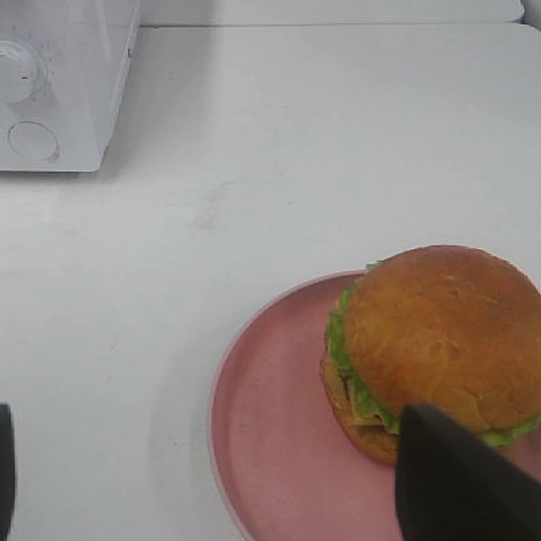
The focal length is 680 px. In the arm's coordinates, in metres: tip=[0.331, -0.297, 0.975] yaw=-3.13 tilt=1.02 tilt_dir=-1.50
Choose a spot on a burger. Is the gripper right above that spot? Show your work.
Burger: pixel (446, 348)
Spot straight below the gripper: below the image
Error right in the image ≈ 0.096 m
Error up in the image ≈ 0.108 m
Image right, in the arm's axes = (cos(yaw), sin(yaw)) = (cos(-3.13), sin(-3.13)) = (-1.000, -0.012)
Image up, in the arm's axes = (-sin(yaw), cos(yaw)) = (0.012, -1.000)
Move = error right · image right + error up · image up = 0.096 · (-1.000, -0.012) + 0.108 · (0.012, -1.000) = (-0.095, -0.109) m
Goal = tip + move = (0.331, -0.297) + (-0.095, -0.109) = (0.236, -0.406) m
Distance to move = √((-0.095)² + (-0.109)²) = 0.145 m
Lined up (within 0.02 m)? 0.145 ≥ 0.02, so no
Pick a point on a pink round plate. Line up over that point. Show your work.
Pink round plate: pixel (282, 450)
Spot straight below the gripper: below the image
Error right in the image ≈ 0.024 m
Error up in the image ≈ 0.100 m
Image right, in the arm's axes = (cos(yaw), sin(yaw)) = (cos(-3.13), sin(-3.13)) = (-1.000, -0.012)
Image up, in the arm's axes = (-sin(yaw), cos(yaw)) = (0.012, -1.000)
Move = error right · image right + error up · image up = 0.024 · (-1.000, -0.012) + 0.100 · (0.012, -1.000) = (-0.023, -0.100) m
Goal = tip + move = (0.331, -0.297) + (-0.023, -0.100) = (0.308, -0.397) m
Distance to move = √((-0.023)² + (-0.100)²) = 0.103 m
Already lined up (within 0.02 m)? 0.103 ≥ 0.02, so no
